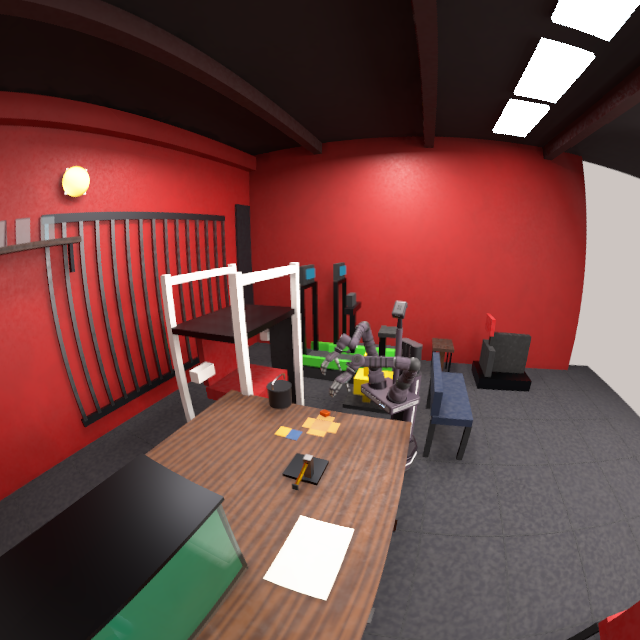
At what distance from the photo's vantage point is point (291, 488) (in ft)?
4.225

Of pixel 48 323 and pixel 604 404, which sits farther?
pixel 604 404

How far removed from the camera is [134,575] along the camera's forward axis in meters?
0.372

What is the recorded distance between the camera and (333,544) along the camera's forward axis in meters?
0.941

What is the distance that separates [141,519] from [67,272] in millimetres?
2903

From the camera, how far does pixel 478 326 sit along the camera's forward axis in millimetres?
4428

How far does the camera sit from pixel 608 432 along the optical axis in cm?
209.2

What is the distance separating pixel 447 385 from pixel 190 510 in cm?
294.6

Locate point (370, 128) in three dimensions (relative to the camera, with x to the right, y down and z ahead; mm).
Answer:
(812, -3080, 3798)

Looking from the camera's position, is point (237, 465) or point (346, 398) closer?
point (237, 465)

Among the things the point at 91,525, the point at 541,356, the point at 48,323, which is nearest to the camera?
the point at 91,525

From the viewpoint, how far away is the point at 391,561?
1.442 metres

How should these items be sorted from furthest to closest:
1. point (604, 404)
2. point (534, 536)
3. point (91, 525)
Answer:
1. point (604, 404)
2. point (534, 536)
3. point (91, 525)

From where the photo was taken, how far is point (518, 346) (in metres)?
3.641

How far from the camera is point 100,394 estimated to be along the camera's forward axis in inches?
104.20

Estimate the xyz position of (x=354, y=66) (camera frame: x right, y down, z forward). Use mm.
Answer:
(356, -2612, 2086)

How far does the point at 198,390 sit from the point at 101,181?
10.570 feet

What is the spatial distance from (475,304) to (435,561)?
4.030 m

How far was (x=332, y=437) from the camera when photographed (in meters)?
1.714

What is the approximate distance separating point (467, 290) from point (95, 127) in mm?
5811

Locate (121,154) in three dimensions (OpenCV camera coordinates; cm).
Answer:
(-248.7, -207.4, 251.4)

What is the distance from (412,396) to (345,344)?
0.748 meters

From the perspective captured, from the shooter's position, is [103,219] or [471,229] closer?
[103,219]
